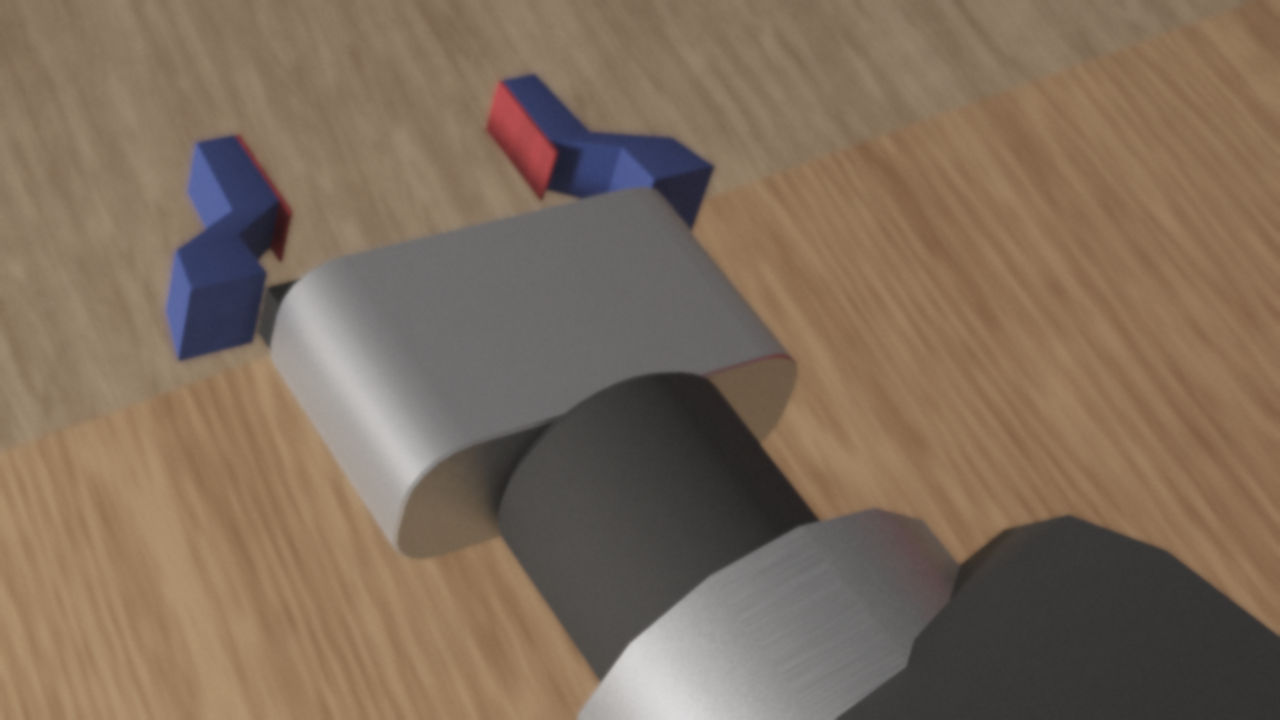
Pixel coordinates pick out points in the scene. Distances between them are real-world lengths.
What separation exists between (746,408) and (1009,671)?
0.12 meters

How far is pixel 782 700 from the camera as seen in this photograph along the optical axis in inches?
17.13

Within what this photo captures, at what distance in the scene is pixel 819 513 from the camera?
3.117 feet

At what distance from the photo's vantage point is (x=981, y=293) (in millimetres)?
1016

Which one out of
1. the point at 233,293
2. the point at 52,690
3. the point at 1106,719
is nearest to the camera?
the point at 1106,719

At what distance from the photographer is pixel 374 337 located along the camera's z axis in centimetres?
49.7

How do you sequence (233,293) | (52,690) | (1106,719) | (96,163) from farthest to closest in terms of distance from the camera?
(96,163), (52,690), (233,293), (1106,719)

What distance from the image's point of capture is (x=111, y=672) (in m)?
0.93

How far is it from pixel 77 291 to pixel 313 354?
1.74 metres

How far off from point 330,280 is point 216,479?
494 millimetres

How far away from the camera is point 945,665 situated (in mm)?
433

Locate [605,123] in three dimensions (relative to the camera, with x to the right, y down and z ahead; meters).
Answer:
(-0.031, -0.212, 2.273)

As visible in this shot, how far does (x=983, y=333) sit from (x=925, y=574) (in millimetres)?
555

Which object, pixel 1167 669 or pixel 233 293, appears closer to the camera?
pixel 1167 669

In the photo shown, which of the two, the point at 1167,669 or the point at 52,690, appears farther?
the point at 52,690

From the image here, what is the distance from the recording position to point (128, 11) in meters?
2.43

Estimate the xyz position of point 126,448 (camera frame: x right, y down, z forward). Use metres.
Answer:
(-0.203, 0.035, 0.999)

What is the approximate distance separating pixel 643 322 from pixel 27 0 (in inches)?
80.79

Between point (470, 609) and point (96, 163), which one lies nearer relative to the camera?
point (470, 609)

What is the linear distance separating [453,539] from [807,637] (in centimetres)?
9.2

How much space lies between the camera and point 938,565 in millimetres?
465

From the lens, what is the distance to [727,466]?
482 mm

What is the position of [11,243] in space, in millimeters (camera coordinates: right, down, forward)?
(-554, -103, 2234)
